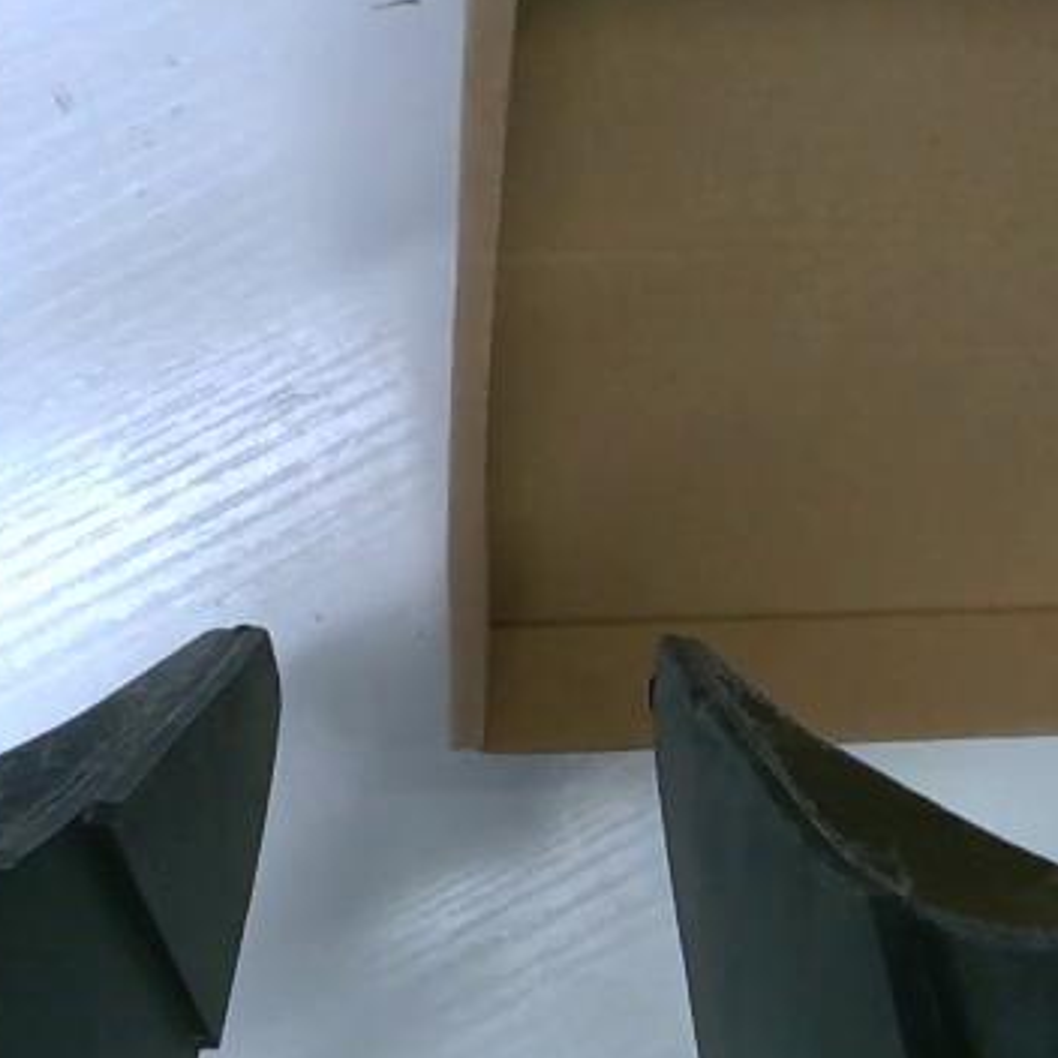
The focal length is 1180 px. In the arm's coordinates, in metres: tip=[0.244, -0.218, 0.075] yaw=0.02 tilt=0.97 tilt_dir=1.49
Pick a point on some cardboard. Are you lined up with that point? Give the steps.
Cardboard: pixel (954, 232)
Going straight down, the gripper lands at: (426, 636)
Error right in the picture ≈ 0.073 m
Error up in the picture ≈ 0.061 m
Picture right, in the arm's axes = (cos(yaw), sin(yaw)) = (cos(0.02), sin(0.02)) = (1.000, 0.020)
Picture up, in the arm's axes = (-sin(yaw), cos(yaw)) = (-0.020, 1.000)
Move = error right × picture right + error up × picture up = 0.073 × (1.000, 0.020) + 0.061 × (-0.020, 1.000) = (0.072, 0.062) m
Goal = tip + move = (0.244, -0.218) + (0.072, 0.062) = (0.316, -0.156) m
Distance to move = √(0.072² + 0.062²) = 0.095 m
Lined up (within 0.02 m)? 0.095 ≥ 0.02, so no
